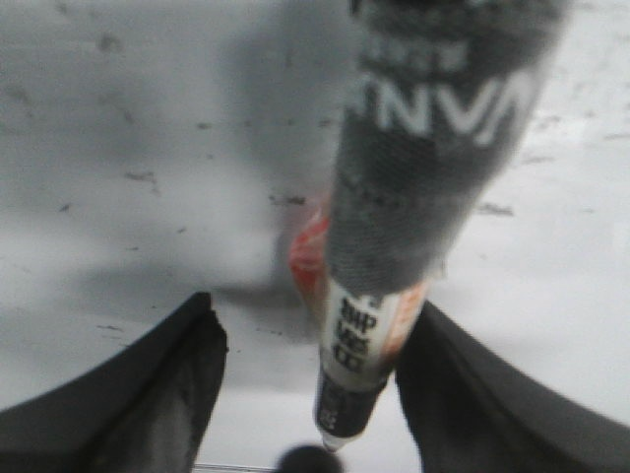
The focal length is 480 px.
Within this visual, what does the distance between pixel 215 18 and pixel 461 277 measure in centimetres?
8.2

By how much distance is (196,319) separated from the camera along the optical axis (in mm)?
108

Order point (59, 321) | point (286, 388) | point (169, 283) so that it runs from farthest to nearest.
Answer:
point (286, 388) > point (59, 321) > point (169, 283)

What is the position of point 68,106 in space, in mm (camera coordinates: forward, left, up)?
(81, 41, 18)

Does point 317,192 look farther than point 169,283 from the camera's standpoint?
No

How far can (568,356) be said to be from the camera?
0.149m

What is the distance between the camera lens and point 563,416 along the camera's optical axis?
0.070 metres

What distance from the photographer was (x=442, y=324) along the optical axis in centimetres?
10.1

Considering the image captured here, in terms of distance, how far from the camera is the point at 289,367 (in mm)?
162

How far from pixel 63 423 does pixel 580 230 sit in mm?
101

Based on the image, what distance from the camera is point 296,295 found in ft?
0.404

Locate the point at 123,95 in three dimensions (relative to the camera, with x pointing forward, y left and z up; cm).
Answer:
(7.9, 3.1, 1.9)

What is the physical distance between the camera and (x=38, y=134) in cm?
8.6

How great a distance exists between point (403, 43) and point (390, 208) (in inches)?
0.81

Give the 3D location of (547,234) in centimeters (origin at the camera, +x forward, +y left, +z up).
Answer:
(10.4, -5.0, -0.4)

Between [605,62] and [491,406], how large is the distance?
54mm

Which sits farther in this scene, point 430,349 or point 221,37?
point 430,349

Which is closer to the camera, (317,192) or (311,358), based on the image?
(317,192)

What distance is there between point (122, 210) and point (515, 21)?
8.0cm

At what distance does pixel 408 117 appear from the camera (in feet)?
0.196

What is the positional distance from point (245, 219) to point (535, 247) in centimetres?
6.4

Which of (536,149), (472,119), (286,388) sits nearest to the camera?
(472,119)

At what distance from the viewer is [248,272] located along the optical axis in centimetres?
11.6
